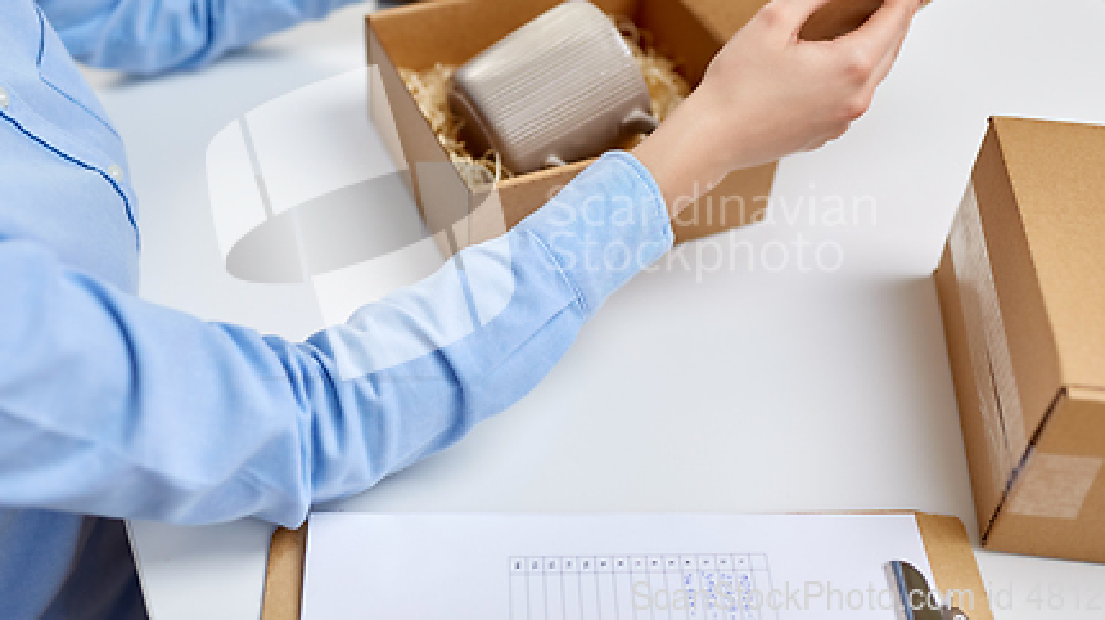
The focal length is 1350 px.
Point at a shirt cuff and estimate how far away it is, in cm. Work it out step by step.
Location: (605, 227)
Endpoints: (571, 284), (641, 163)
Apparent size = sqrt((641 - 571)**2 + (284 - 163)**2) = 140 px
True size ~ 6.6 cm
Distance from the camera = focal length * true size / apparent size = 1350 * 6.6 / 140 = 63.6 cm
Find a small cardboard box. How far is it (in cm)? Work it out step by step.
Location: (492, 24)
Endpoints: (373, 91), (774, 168)
Apparent size = sqrt((774 - 373)**2 + (168 - 91)**2) = 408 px
True size ~ 23.6 cm
Distance from the camera = focal length * true size / apparent size = 1350 * 23.6 / 408 = 78.1 cm
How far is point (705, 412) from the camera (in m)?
0.66
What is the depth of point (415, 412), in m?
0.61
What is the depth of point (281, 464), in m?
0.59
